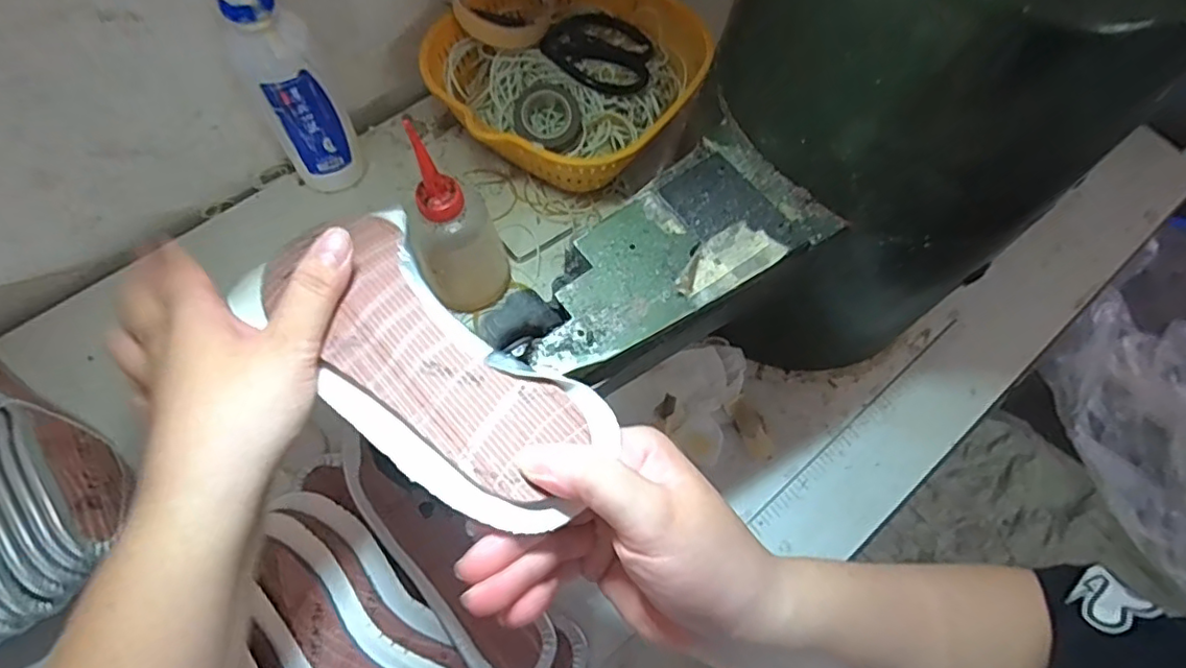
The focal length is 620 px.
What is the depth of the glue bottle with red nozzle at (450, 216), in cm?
43.6
